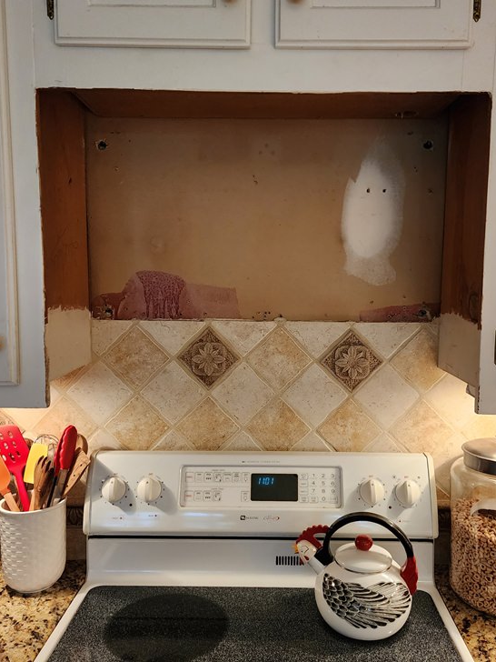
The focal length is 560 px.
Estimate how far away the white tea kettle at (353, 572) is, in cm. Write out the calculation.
Edges: (358, 511), (358, 640)
Physical size ≈ 22.6 cm
Size in pixels = 640 - 511 = 129 px
Depth = focal length * physical size / size in pixels = 560 * 22.6 / 129 = 98.1 cm
